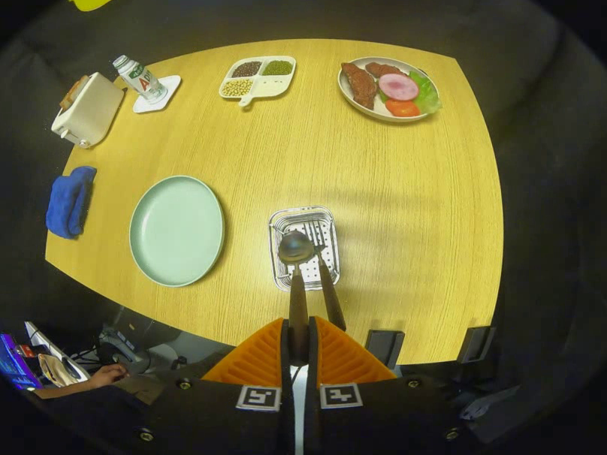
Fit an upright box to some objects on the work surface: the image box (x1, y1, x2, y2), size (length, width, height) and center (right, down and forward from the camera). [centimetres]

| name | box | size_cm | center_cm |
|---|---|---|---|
| plate of food | [338, 56, 441, 122] | [20.7, 19.1, 4.3] | [17.1, -31.4, 38.5] |
| light green plate | [129, 176, 224, 287] | [21.8, 19.5, 1.5] | [-22.9, 0.7, 38.9] |

